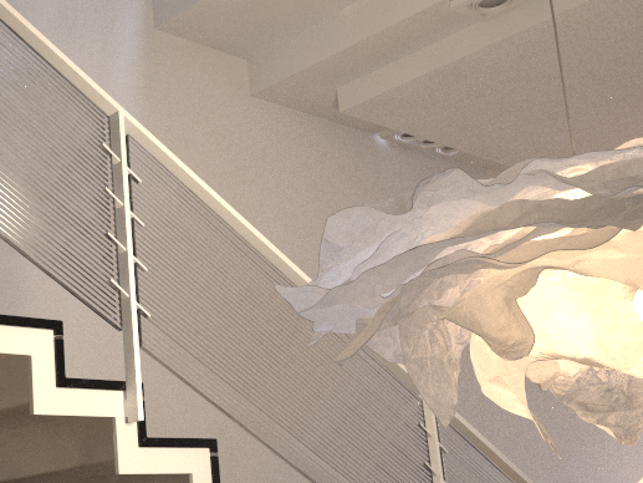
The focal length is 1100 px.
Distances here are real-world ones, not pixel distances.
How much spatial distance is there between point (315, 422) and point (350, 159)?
8.01 ft

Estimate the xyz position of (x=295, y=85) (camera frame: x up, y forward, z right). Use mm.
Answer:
(770, 5476, -133)

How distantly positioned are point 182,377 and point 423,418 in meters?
1.24

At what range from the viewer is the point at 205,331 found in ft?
11.7

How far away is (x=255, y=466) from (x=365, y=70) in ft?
6.45

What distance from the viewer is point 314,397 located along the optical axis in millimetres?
3867

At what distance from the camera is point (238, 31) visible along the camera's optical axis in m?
5.27

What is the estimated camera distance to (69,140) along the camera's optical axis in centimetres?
333

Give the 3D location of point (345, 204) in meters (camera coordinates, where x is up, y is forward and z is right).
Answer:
(0.19, 5.89, 0.12)

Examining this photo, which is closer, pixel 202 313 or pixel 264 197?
pixel 202 313

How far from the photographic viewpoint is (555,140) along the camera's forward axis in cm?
633

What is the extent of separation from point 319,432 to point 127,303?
0.90 metres

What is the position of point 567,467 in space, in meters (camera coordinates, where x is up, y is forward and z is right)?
(-1.38, 6.88, 1.49)

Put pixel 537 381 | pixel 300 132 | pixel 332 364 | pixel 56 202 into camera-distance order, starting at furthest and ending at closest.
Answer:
1. pixel 300 132
2. pixel 332 364
3. pixel 56 202
4. pixel 537 381

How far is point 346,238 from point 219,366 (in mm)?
1726

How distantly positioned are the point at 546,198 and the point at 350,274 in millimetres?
503

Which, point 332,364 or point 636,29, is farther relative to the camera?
point 636,29

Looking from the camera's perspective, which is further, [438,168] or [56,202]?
[438,168]

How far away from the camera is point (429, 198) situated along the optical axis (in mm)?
1821

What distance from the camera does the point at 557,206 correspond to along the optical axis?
1.75 metres

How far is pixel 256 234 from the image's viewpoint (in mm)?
3841

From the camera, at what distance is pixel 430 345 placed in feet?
6.99

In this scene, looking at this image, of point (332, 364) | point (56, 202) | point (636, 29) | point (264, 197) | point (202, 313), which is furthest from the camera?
point (264, 197)
